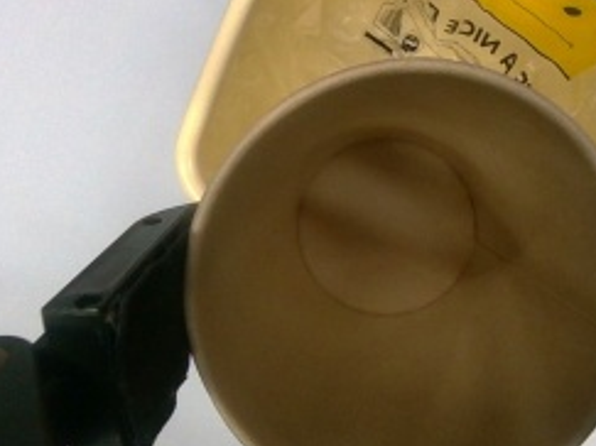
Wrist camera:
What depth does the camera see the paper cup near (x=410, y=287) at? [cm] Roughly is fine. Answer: About 16cm from the camera.
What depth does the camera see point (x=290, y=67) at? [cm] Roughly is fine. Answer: About 26cm from the camera.
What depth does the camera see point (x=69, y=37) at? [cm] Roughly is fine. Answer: About 35cm from the camera.
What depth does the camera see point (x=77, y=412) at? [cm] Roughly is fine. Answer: About 7cm from the camera.
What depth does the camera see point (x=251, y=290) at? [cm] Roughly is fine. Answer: About 10cm from the camera.
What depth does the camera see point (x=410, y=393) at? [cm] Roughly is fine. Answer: About 11cm from the camera.
